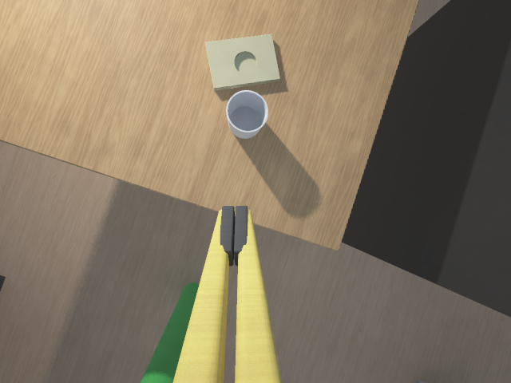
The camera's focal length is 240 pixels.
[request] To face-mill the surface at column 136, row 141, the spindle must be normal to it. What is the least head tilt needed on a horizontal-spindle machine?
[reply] 90 degrees
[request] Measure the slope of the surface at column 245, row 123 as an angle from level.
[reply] 0 degrees
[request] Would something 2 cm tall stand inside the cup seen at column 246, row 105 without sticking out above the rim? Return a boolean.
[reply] True
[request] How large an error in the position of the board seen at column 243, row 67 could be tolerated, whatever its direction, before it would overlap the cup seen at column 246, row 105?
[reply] 3 cm
